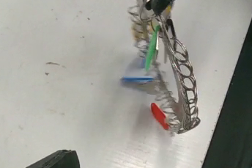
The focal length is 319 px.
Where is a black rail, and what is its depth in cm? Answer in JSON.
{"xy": [229, 158], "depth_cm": 41.1}
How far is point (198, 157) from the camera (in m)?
0.41
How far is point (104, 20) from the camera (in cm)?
44.9
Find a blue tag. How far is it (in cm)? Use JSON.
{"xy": [137, 79], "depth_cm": 42.4}
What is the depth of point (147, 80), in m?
0.42
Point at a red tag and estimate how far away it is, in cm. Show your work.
Location: (158, 115)
Opposite edges: (151, 104), (168, 128)
Size in pixels = sqrt((168 - 151)^2 + (128 - 104)^2) = 29 px
Actual size: about 3.8 cm
Distance from the camera = focal length * actual size / size in pixels = 319 * 3.8 / 29 = 41.8 cm
